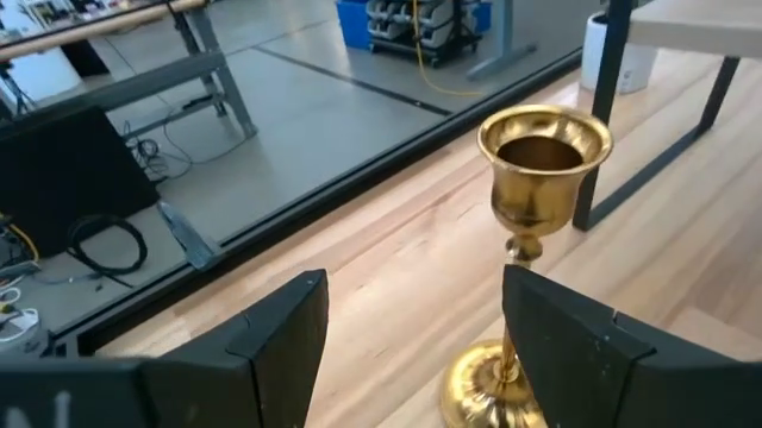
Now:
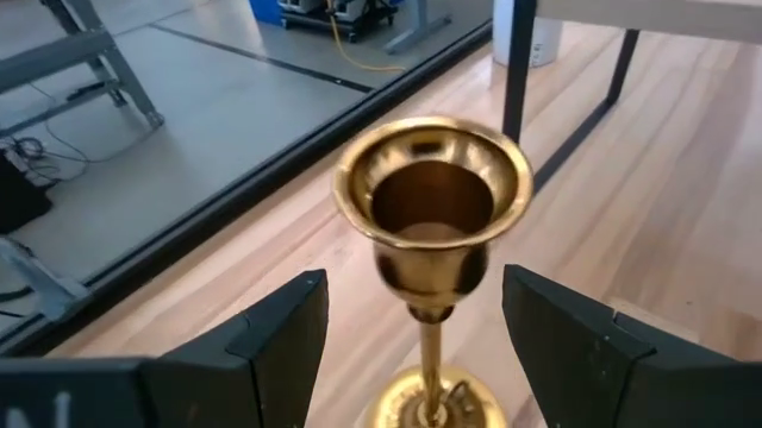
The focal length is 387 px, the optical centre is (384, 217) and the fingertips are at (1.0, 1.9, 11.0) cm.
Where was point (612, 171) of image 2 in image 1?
[698, 193]
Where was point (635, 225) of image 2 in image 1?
[718, 243]
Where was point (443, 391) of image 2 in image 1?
[515, 360]
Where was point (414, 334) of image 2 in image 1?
[490, 315]
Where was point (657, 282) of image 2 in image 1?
[739, 295]
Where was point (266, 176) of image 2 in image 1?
[355, 179]
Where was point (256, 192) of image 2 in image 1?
[348, 191]
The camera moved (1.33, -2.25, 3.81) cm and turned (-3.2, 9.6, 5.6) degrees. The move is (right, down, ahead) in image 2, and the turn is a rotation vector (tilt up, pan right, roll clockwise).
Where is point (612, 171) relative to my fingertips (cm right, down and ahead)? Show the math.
In image 1: (698, 193)
Lens distortion: small
Corrected for the turn = (698, 193) rotated by (3.2, -9.6, -5.6) degrees = (600, 150)
Shift in y = 150 - 171 = -21 px
Pixels from centre = 150 - 217 = -67 px
Depth = (focal length * move down - pixels from centre * move ahead) / shift = (387 * (-2.25) - (-67) * 3.81) / (-21) = (-870.75 - (-255.27)) / (-21) = -615.48 / (-21) = 29.3 cm
Right of the camera: about 17.5 cm
Down from the camera: about -3.5 cm
Offset = (right, down, depth) - fingertips = (17.5, -3.5, 29.3) - (1.0, 1.9, 11.0) = (16.5, -5.4, 18.3) cm
Between the fingers? no
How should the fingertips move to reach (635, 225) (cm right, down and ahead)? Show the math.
In image 1: (718, 243)
Lens distortion: small
Corrected for the turn = (718, 243) rotated by (3.2, -9.6, -5.6) degrees = (618, 194)
Shift in y = 194 - 225 = -31 px
Pixels from centre = 194 - 217 = -23 px
Depth = (focal length * move down - pixels from centre * move ahead) / shift = (387 * (-2.25) - (-23) * 3.81) / (-31) = (-870.75 - (-87.63)) / (-31) = -783.12 / (-31) = 25.3 cm
Right of the camera: about 16.6 cm
Down from the camera: about 0.5 cm
Offset = (right, down, depth) - fingertips = (16.6, 0.5, 25.3) - (1.0, 1.9, 11.0) = (15.6, -1.4, 14.3) cm
Between the fingers? no
